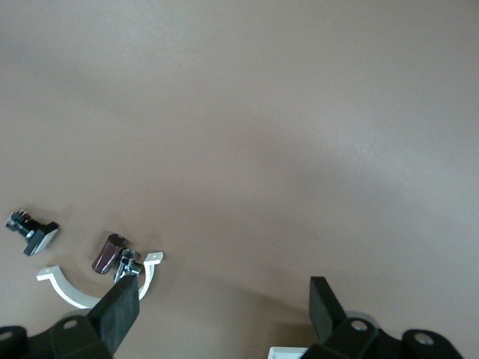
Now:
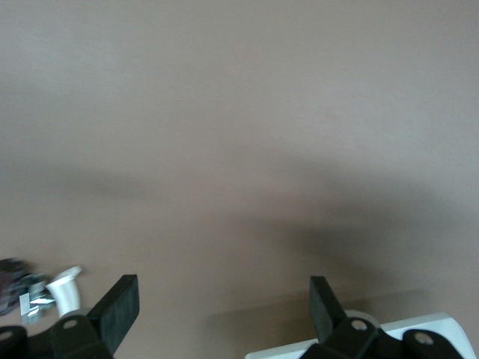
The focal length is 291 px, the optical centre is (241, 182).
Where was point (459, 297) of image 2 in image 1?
hidden
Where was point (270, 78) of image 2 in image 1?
[345, 160]
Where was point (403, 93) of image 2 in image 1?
[433, 194]
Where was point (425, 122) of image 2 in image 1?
[441, 217]
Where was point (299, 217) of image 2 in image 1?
[330, 259]
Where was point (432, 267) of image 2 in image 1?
[409, 317]
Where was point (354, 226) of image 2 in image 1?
[365, 275]
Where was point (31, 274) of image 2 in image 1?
[127, 249]
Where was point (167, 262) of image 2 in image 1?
[226, 265]
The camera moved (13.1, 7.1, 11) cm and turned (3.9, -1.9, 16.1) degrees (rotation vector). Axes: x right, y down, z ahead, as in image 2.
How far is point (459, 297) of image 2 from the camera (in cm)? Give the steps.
Same point in image 1: hidden, so can't triangulate
Estimated depth ≈ 45.0 cm
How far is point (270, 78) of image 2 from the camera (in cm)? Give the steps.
Same point in image 1: (345, 160)
Lens distortion: small
Without the rotation = (345, 160) rotated by (-3.9, 1.9, -16.1) degrees = (348, 150)
Shift in x = 348 - 270 = 78 px
Pixels from centre = 348 - 241 = 107 px
Depth = (focal length × move right - pixels from centre × move ahead) / shift = (291 × 13.1 - 107 × 11) / 78 = (3812.1 - 1177) / 78 = 2635.1 / 78 = 33.8 cm
